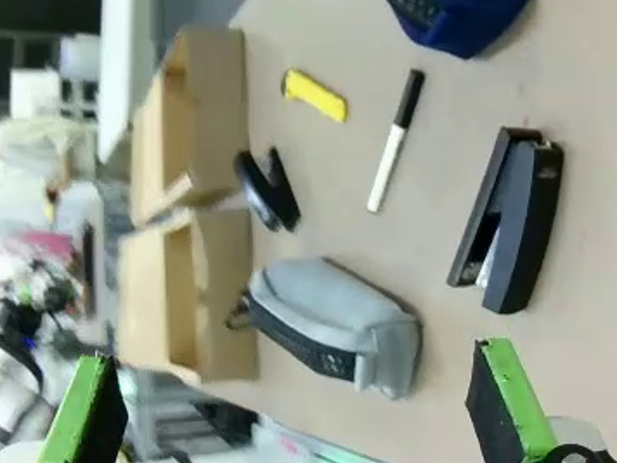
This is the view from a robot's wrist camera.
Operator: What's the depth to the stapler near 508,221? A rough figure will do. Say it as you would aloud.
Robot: thirty-nine centimetres
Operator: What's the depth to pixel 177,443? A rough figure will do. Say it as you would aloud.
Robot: two hundred sixty-six centimetres
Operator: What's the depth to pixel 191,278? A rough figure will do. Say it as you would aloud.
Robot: one hundred one centimetres
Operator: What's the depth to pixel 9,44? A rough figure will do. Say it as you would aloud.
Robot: five hundred eighty-seven centimetres
